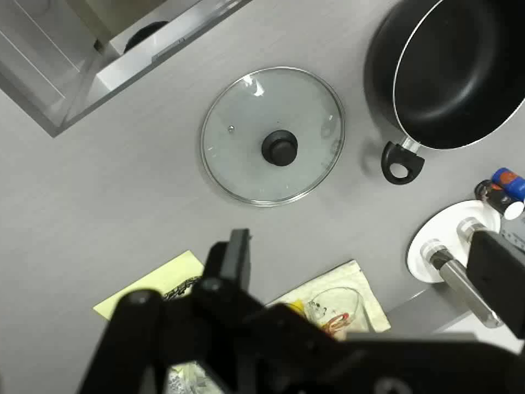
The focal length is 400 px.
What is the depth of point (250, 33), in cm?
57.2
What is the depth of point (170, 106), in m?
0.597
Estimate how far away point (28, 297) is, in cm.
71.2
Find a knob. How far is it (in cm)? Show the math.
Position in the image: (280, 144)
Opposite edges: (279, 129), (279, 166)
Size in the image = 166 - 129 = 37 px
Actual size ≈ 5.9 cm
Depth = focal length · actual size / size in the image = 400 · 5.9 / 37 = 63.8 cm
